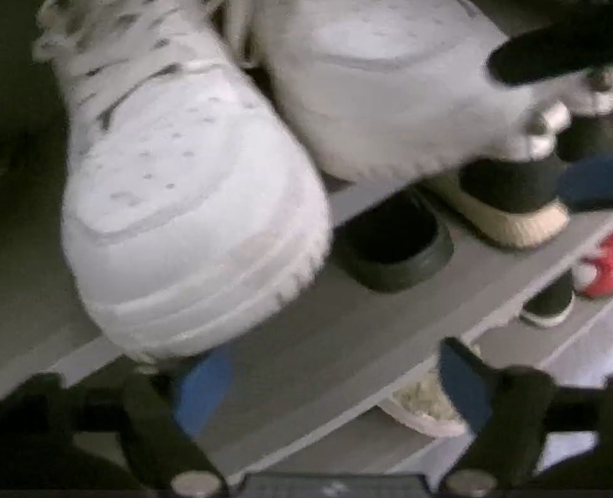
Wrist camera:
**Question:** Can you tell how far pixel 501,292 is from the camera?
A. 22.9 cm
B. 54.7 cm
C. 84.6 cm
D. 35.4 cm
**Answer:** D

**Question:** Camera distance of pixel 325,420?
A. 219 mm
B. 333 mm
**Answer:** B

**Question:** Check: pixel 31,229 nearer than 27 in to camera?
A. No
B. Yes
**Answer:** B

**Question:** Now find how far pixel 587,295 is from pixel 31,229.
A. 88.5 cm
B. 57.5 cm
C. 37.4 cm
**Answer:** B

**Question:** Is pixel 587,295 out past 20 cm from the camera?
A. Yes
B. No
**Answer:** A

